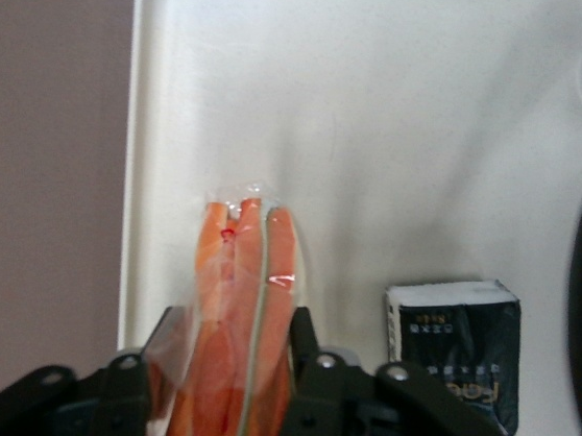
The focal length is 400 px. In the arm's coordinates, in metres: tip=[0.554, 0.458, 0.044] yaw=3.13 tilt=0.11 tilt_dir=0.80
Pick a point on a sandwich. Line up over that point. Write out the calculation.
Sandwich: at (245, 269)
Spot straight below the gripper: (240, 324)
Offset right in the picture ≈ 0.003 m
Offset up in the picture ≈ 0.019 m
Picture right, in the arm's axes = (cos(yaw), sin(yaw)) = (cos(3.13), sin(3.13)) = (-1.000, 0.012)
Picture up, in the arm's axes = (-sin(yaw), cos(yaw)) = (-0.012, -1.000)
Move = offset right × picture right + offset up × picture up = 0.003 × (-1.000, 0.012) + 0.019 × (-0.012, -1.000) = (-0.003, -0.019) m
Target = tip + move = (0.554, 0.458) + (-0.003, -0.019) = (0.551, 0.439) m
Length of the move = √((-0.003)² + (-0.019)²) = 0.019 m
Lined up before moving (within 0.02 m)? 0.019 < 0.02, so yes
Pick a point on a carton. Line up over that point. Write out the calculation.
Carton: at (454, 346)
Spot straight below the gripper: (240, 324)
Offset right in the picture ≈ 0.091 m
Offset up in the picture ≈ -0.023 m
Picture right, in the arm's axes = (cos(yaw), sin(yaw)) = (cos(3.13), sin(3.13)) = (-1.000, 0.012)
Picture up, in the arm's axes = (-sin(yaw), cos(yaw)) = (-0.012, -1.000)
Move = offset right × picture right + offset up × picture up = 0.091 × (-1.000, 0.012) + (-0.023) × (-0.012, -1.000) = (-0.091, 0.024) m
Target = tip + move = (0.554, 0.458) + (-0.091, 0.024) = (0.463, 0.482) m
Length of the move = √((-0.091)² + 0.024²) = 0.094 m
Lined up before moving (within 0.02 m)? 0.094 ≥ 0.02, so no
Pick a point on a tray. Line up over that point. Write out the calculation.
Tray: at (365, 93)
Spot straight below the gripper: (240, 324)
Offset right in the picture ≈ 0.054 m
Offset up in the picture ≈ 0.087 m
Picture right, in the arm's axes = (cos(yaw), sin(yaw)) = (cos(3.13), sin(3.13)) = (-1.000, 0.012)
Picture up, in the arm's axes = (-sin(yaw), cos(yaw)) = (-0.012, -1.000)
Move = offset right × picture right + offset up × picture up = 0.054 × (-1.000, 0.012) + 0.087 × (-0.012, -1.000) = (-0.055, -0.086) m
Target = tip + move = (0.554, 0.458) + (-0.055, -0.086) = (0.499, 0.372) m
Length of the move = √((-0.055)² + (-0.086)²) = 0.102 m
Lined up before moving (within 0.02 m)? 0.102 ≥ 0.02, so no
